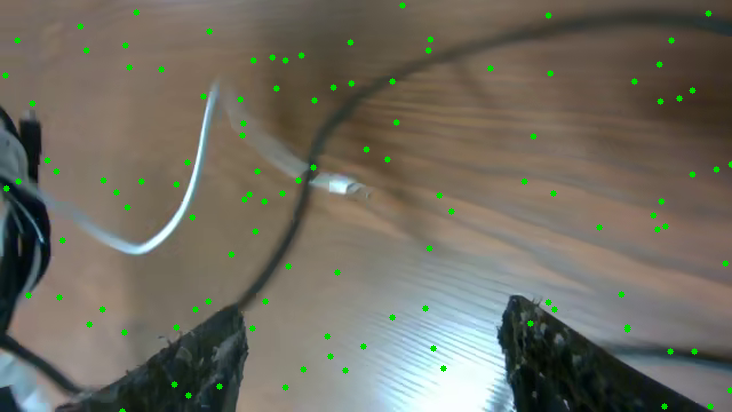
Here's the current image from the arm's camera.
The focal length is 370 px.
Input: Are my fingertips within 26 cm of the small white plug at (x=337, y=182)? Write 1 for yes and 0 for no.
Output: 1
